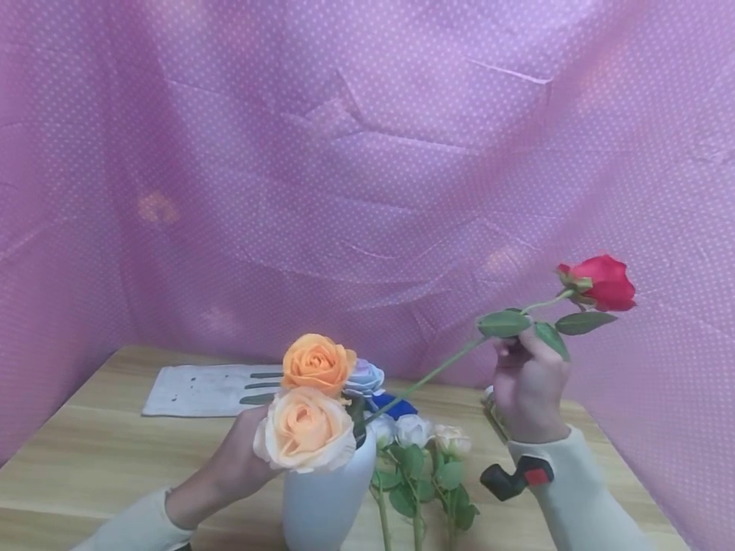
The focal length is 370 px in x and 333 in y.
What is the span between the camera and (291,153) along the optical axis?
0.508 meters

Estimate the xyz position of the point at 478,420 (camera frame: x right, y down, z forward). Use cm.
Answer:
(19.8, 29.0, 67.3)

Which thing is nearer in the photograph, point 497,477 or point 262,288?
point 497,477

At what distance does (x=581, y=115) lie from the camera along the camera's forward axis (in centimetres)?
55.9

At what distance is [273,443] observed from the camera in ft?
0.903

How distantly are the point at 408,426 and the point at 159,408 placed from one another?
1.416ft

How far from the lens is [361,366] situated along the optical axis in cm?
36.7

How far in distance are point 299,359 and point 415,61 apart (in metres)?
0.428

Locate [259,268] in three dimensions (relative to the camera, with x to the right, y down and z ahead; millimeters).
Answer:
(-183, -14, 607)

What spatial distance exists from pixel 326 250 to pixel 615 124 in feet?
1.569

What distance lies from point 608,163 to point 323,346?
22.01 inches

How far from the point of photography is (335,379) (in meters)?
0.307

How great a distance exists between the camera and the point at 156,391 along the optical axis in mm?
652

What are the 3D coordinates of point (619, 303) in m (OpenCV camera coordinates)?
(0.262, 0.033, 0.399)

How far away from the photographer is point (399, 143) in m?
0.506

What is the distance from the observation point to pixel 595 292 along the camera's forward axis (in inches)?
15.93

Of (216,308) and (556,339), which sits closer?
(556,339)

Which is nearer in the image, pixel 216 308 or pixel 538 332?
pixel 538 332

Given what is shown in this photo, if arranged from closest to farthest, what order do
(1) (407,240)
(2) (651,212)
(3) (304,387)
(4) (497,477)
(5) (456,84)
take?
(3) (304,387) < (4) (497,477) < (5) (456,84) < (1) (407,240) < (2) (651,212)

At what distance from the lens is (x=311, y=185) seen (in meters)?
0.529

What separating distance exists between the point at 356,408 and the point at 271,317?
1.134 ft

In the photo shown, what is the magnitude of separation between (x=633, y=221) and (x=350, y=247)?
483 mm

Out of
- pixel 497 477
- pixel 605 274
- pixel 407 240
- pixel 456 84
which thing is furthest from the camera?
pixel 407 240
